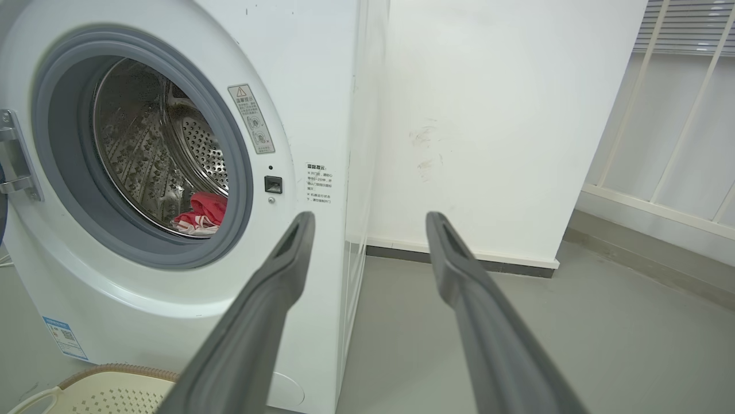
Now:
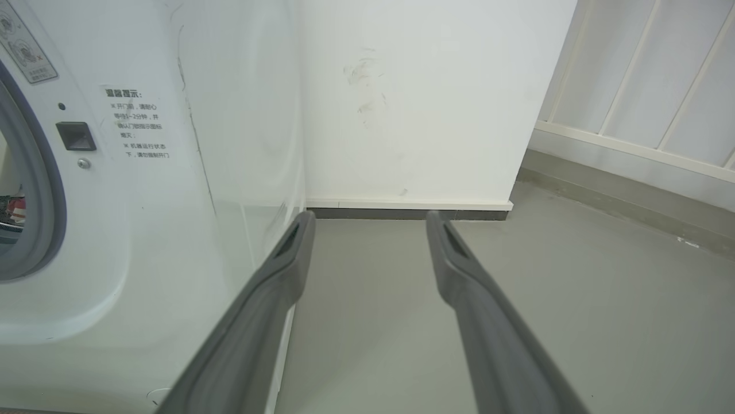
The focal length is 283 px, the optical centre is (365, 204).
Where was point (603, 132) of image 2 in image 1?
[655, 200]
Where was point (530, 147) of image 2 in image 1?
[579, 208]
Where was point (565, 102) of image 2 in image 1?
[616, 168]
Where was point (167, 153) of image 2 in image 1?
[330, 200]
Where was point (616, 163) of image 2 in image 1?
[671, 232]
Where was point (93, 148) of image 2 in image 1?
[280, 192]
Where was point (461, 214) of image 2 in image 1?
[506, 267]
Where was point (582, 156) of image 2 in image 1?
[634, 222]
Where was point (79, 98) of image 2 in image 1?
[283, 164]
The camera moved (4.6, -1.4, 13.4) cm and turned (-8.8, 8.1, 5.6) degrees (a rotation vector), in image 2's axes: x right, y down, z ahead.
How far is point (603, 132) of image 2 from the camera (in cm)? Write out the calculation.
Same point in image 1: (655, 200)
Lens distortion: too large to triangulate
Estimated depth: about 125.3 cm
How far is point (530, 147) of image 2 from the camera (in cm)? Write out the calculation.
Same point in image 1: (579, 208)
Lens distortion: small
With the camera's turn undone = (579, 208) rotated by (8.8, -8.1, -5.6) degrees = (522, 148)
Disparity in x = 522 - 530 = -8 px, too small to triangulate
Estimated depth: about 142.8 cm
